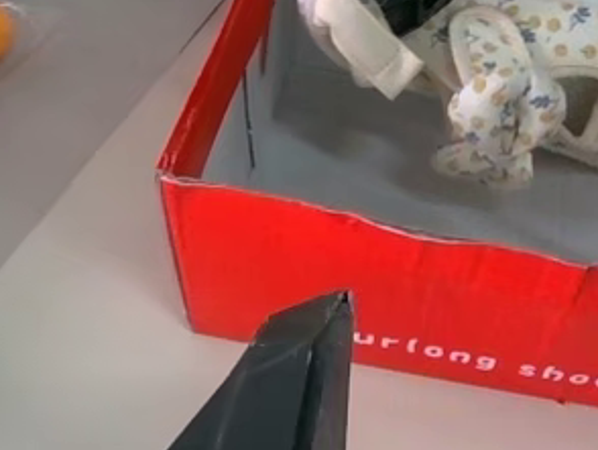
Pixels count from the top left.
Q: What depth would a depth sensor at the camera report for the spot at pixel (177, 21)? Answer in mm. No need to be exact. Number only.
A: 380
Q: How much distance separates the camera from the spot at pixel (273, 31)? Answer in mm. No need to be exact. Number only.
A: 319
Q: Does this frame include the shoebox?
A: yes
